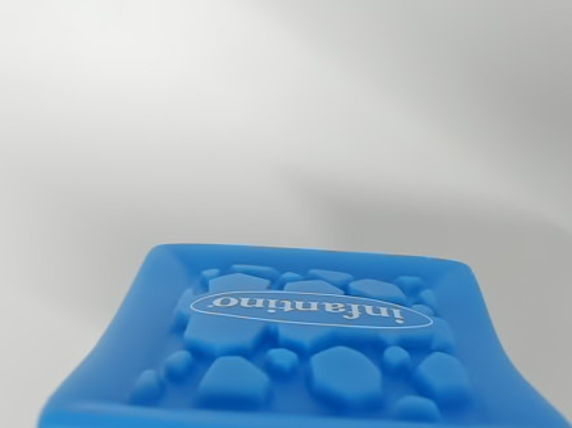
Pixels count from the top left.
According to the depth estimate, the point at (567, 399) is 187 millimetres from the camera.
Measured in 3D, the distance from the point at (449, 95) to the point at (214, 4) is 62 millimetres.
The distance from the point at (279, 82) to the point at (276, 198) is 30 millimetres.
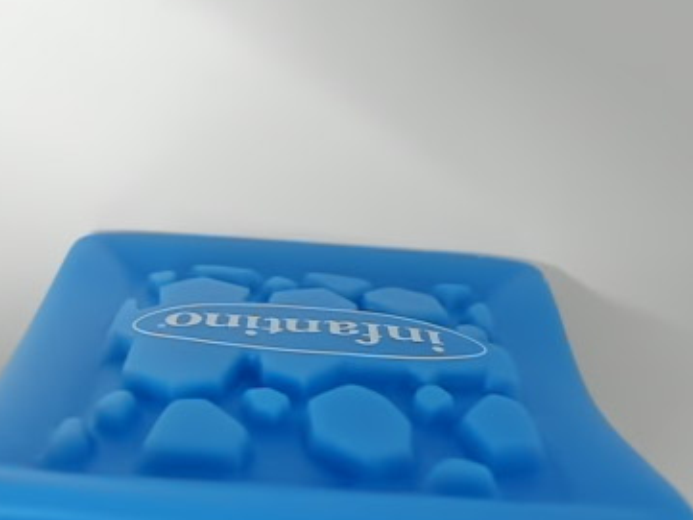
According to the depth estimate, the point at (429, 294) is 102 millimetres from the camera.
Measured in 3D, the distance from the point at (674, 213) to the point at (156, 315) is 60 millimetres.
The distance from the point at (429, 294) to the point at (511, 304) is 9 millimetres.
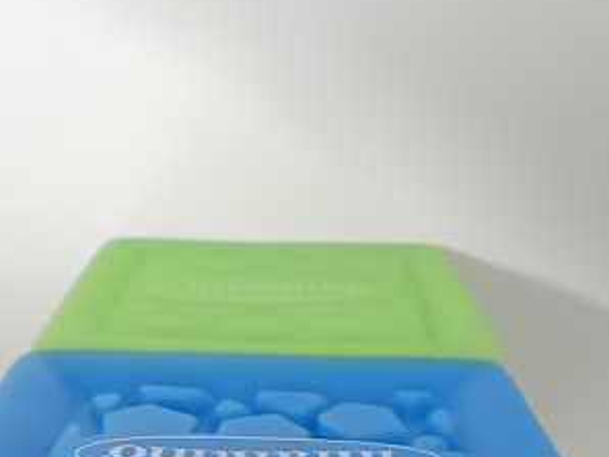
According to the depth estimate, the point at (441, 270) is 150 millimetres from the camera.
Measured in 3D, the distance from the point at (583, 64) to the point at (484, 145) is 18 millimetres.
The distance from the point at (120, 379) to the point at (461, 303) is 50 millimetres.
